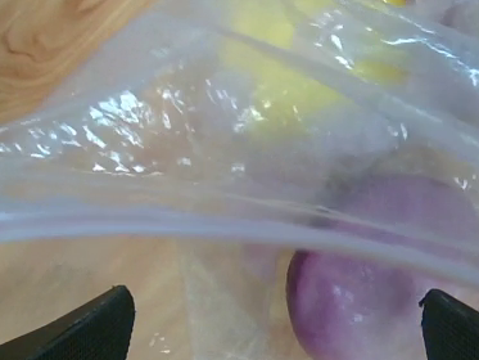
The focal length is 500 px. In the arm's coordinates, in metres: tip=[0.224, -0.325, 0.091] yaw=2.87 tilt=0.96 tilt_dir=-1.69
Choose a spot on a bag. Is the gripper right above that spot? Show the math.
Bag: at (470, 144)
Spot straight below the gripper: (301, 300)
Offset right in the picture ≈ 0.066 m
Offset up in the picture ≈ 0.063 m
Picture right, in the arm's axes = (cos(yaw), sin(yaw)) = (cos(2.87), sin(2.87)) = (-0.963, 0.268)
Picture up, in the arm's axes = (-sin(yaw), cos(yaw)) = (-0.268, -0.963)
Move = offset right × picture right + offset up × picture up = 0.066 × (-0.963, 0.268) + 0.063 × (-0.268, -0.963) = (-0.080, -0.043) m
Goal = tip + move = (0.224, -0.325) + (-0.080, -0.043) = (0.144, -0.368) m
Length of the move = √((-0.080)² + (-0.043)²) = 0.091 m
Lined up (within 0.02 m)? 0.091 ≥ 0.02, so no
